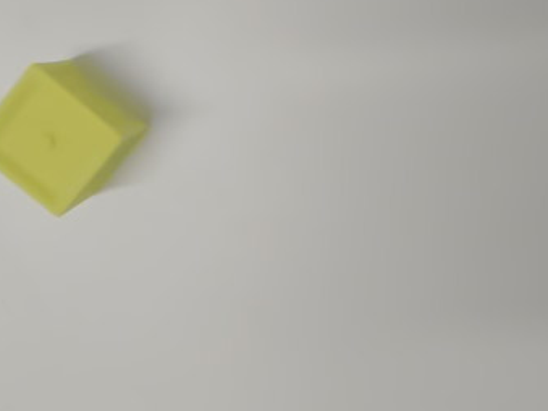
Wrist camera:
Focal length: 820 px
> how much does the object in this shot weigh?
can't tell from a photo
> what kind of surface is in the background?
plain, smooth light grey surface
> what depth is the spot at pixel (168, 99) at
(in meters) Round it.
0.46 m
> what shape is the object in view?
roughly a cube
